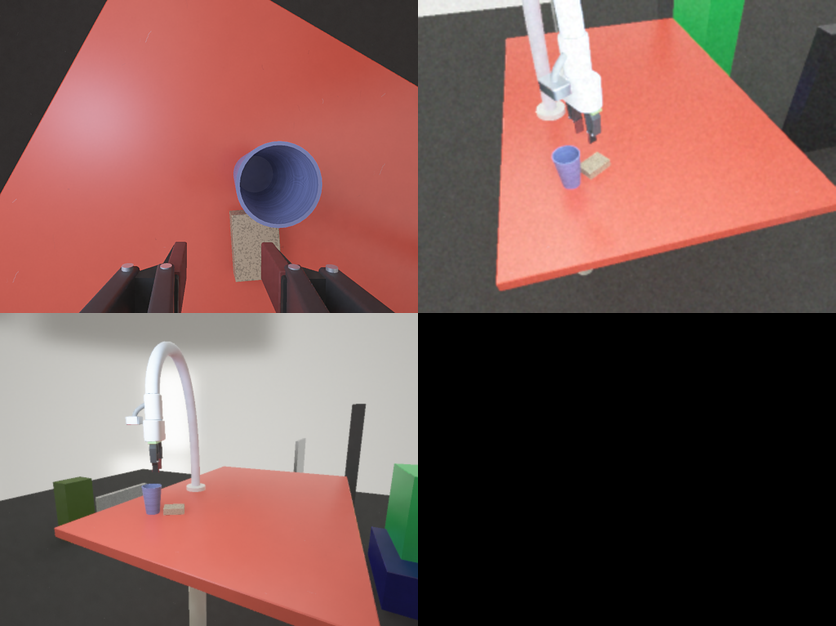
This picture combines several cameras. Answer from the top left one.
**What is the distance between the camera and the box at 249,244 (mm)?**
278 mm.

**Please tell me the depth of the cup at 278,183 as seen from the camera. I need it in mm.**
277 mm.

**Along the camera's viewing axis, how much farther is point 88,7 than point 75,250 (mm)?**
918 mm.

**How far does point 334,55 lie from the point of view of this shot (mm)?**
299 mm.

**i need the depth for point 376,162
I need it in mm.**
303 mm.

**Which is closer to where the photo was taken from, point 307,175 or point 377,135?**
Point 307,175.

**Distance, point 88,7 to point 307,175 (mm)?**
1357 mm.

